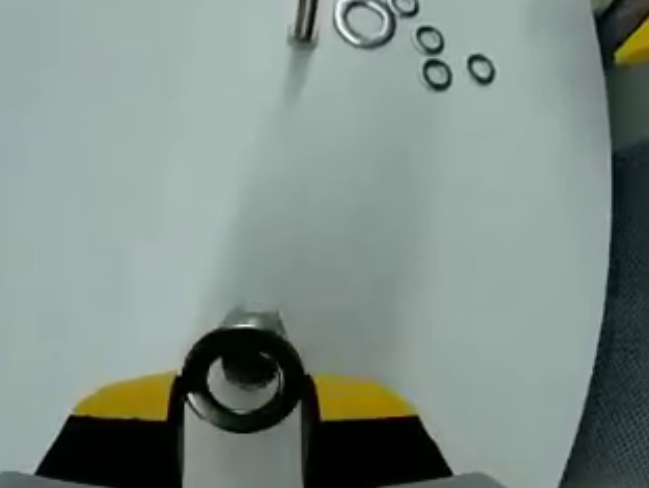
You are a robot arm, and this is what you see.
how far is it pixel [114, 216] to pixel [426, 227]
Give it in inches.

6.1

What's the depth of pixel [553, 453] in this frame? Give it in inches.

8.7

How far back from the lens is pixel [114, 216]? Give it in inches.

7.8

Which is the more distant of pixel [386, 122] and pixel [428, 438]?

pixel [386, 122]

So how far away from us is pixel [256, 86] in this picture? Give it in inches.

8.4

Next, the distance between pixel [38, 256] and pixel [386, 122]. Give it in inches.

7.6

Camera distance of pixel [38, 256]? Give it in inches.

7.5

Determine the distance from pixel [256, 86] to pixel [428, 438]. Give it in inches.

7.4

